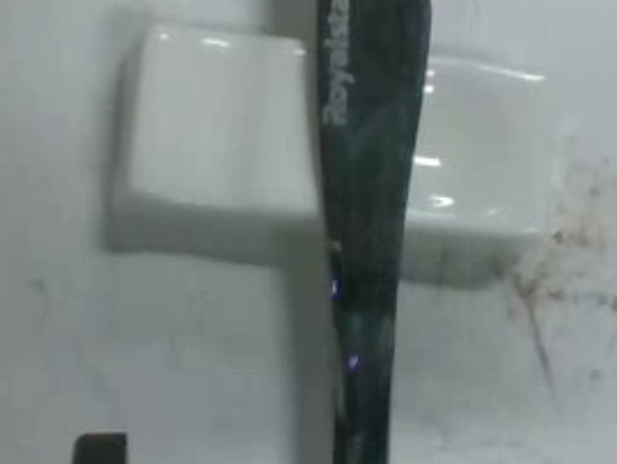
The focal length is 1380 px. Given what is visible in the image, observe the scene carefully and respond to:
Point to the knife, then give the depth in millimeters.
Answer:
(368, 111), 225 millimeters

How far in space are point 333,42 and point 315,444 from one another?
2.65 inches

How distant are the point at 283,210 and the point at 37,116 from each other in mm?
46

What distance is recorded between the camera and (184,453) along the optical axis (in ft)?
0.76

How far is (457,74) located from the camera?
232 mm

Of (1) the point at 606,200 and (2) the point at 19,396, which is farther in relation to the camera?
(1) the point at 606,200

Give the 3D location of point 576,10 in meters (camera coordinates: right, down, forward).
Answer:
(0.048, -0.040, 0.253)

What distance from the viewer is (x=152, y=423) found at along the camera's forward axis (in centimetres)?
23.1

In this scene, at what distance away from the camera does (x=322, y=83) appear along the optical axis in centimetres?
22.7

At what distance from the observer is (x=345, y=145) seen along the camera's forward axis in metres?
0.23

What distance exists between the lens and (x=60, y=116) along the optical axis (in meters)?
0.24

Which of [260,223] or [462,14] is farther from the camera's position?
[462,14]

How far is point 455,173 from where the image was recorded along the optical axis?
230 mm

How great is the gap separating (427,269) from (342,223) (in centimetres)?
2.2

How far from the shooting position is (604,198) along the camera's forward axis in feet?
0.82

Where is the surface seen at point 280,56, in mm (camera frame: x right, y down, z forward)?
(-5, -29, 229)
